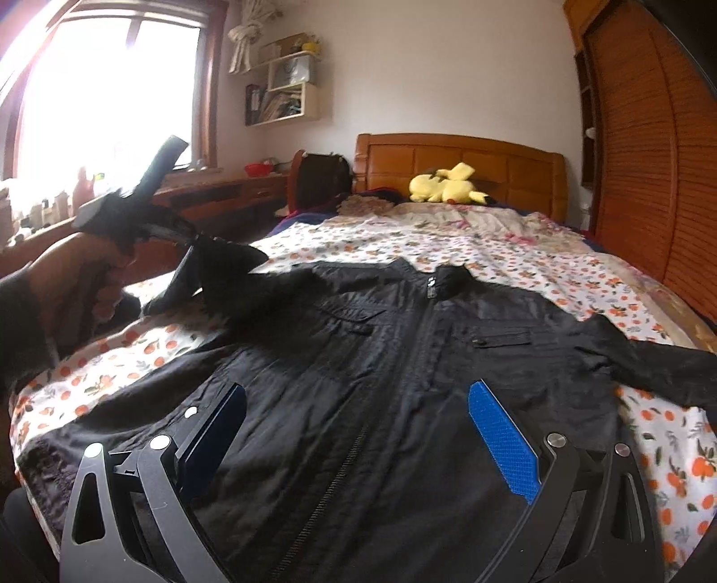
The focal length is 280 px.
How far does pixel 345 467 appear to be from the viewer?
17.4cm

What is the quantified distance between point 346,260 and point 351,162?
4.782 ft

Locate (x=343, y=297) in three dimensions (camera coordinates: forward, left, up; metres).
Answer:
(0.453, 0.026, 0.011)

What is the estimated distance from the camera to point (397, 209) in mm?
1442

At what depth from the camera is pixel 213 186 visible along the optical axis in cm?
119.7

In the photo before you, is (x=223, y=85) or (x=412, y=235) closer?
(x=412, y=235)

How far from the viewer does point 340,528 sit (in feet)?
0.423

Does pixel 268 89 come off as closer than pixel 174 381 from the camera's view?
No

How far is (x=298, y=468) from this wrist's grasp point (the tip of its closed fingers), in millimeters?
102

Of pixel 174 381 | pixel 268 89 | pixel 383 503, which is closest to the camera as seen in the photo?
pixel 383 503

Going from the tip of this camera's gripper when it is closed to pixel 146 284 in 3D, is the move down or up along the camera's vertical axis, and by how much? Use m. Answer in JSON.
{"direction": "up", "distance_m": 0.084}

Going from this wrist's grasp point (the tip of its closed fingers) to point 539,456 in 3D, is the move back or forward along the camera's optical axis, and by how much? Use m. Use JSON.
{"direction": "back", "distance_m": 0.071}

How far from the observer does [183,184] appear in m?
1.332

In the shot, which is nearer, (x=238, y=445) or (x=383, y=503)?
(x=383, y=503)

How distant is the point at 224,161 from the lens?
162.1cm

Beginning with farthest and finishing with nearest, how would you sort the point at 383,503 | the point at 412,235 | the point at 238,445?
1. the point at 412,235
2. the point at 238,445
3. the point at 383,503

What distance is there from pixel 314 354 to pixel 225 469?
0.557 feet

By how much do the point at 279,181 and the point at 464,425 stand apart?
1846 millimetres

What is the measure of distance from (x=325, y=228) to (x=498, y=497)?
1.057 m

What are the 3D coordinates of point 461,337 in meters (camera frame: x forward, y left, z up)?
(0.339, -0.134, -0.043)

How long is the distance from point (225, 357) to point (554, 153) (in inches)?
78.45

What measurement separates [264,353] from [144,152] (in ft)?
5.712

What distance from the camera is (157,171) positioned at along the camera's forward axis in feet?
0.686

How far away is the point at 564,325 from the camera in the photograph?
328mm

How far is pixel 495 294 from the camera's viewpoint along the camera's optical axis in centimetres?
44.0

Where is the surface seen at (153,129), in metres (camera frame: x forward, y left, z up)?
(1.089, 1.282, 1.089)

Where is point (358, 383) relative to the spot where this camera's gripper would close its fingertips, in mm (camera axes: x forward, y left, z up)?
(135, 1, -42)
